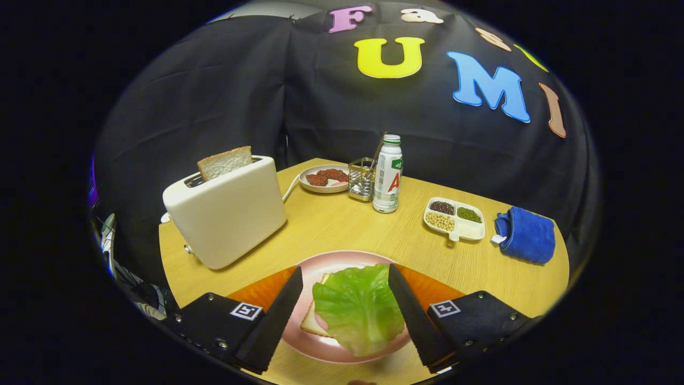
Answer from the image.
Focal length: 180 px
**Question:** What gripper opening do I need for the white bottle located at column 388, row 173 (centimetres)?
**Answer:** 5.7

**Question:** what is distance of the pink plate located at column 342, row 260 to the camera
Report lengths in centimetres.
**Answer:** 26.6

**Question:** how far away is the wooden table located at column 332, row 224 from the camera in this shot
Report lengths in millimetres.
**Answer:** 379

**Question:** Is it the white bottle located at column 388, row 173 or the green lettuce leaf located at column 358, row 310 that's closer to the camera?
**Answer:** green lettuce leaf

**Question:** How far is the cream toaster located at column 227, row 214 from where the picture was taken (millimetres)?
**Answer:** 231

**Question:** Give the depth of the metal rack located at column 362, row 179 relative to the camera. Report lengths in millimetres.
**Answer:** 450

